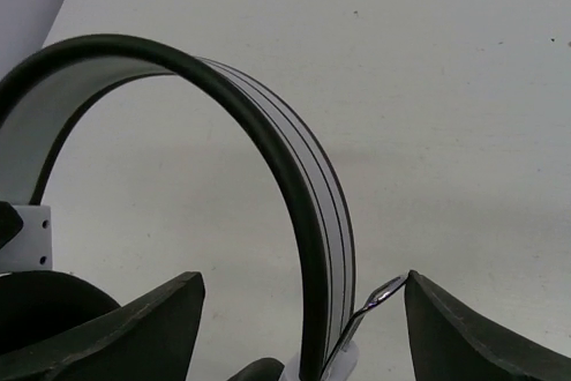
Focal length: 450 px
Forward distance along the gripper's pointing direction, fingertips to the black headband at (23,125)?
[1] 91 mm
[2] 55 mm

[2] 55 mm

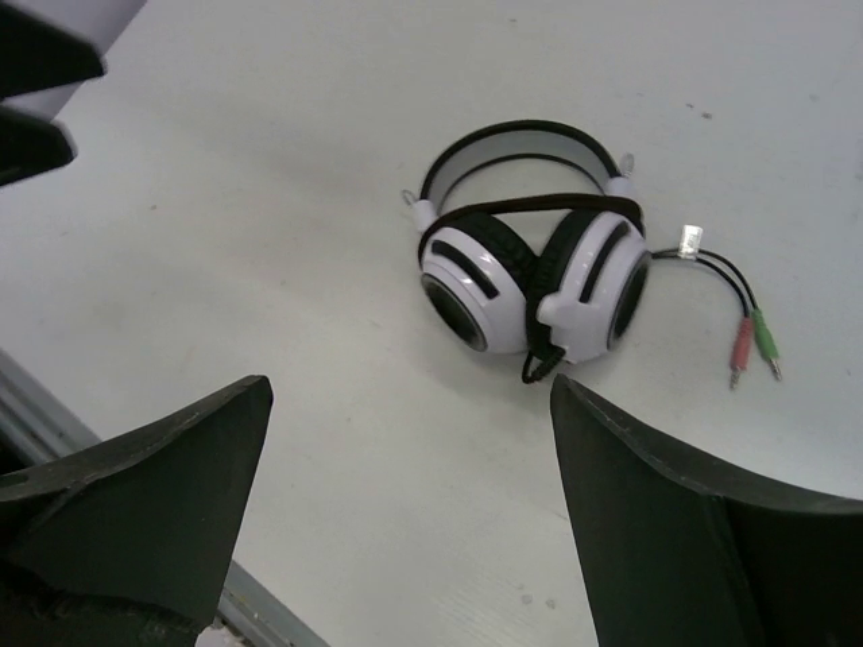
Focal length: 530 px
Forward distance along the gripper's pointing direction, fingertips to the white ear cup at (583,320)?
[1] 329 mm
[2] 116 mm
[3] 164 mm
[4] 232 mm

[2] 116 mm

